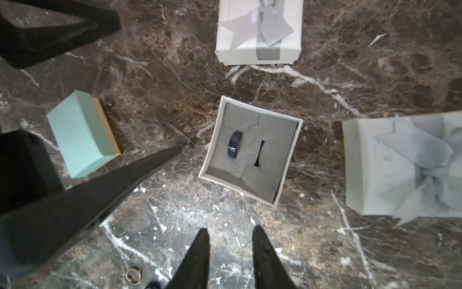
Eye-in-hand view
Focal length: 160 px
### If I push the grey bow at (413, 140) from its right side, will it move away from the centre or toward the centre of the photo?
toward the centre

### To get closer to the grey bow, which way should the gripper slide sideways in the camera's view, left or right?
right

